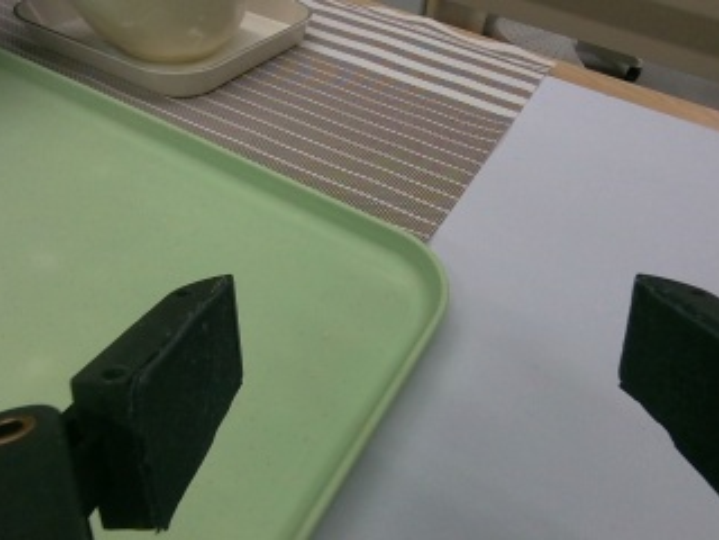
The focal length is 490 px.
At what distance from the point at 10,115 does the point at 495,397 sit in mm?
279

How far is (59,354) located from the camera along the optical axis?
17.0 centimetres

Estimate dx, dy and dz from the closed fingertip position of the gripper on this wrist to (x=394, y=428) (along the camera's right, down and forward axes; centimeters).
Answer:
(-0.4, 4.4, 5.0)

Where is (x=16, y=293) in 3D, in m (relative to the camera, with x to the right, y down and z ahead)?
(-0.126, 0.009, 0.186)

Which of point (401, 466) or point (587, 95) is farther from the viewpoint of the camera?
point (587, 95)

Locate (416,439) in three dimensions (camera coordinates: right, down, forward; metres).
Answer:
(0.019, 0.056, 0.159)

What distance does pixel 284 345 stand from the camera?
0.18 m

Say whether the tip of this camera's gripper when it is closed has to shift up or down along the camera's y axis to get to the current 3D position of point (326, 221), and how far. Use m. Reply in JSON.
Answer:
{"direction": "up", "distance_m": 0.030}

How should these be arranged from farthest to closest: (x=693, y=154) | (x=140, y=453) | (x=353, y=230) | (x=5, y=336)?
(x=693, y=154), (x=353, y=230), (x=5, y=336), (x=140, y=453)

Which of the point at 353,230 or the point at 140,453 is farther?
the point at 353,230

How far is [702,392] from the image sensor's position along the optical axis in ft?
0.24

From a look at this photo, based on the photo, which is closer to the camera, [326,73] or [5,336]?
[5,336]

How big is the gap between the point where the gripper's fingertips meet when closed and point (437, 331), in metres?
0.08

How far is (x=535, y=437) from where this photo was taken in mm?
162

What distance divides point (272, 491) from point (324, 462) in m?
0.02

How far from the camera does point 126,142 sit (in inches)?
10.10

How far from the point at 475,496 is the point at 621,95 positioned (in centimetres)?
37.1

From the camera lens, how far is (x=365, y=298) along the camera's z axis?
0.20 m

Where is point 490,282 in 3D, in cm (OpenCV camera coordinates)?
(5.8, 0.5, 21.2)

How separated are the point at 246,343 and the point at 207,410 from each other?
9.5 centimetres

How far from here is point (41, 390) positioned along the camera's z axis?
161mm

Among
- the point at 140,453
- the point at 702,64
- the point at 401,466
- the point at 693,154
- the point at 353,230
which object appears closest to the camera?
the point at 140,453

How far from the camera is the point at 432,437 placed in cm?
16.0

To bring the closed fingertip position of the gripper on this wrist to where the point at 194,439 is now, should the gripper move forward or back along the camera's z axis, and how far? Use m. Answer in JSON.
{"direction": "back", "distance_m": 0.031}

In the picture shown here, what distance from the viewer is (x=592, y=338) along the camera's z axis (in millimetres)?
194

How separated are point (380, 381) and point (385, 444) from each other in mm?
22

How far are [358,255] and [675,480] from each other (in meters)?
0.14
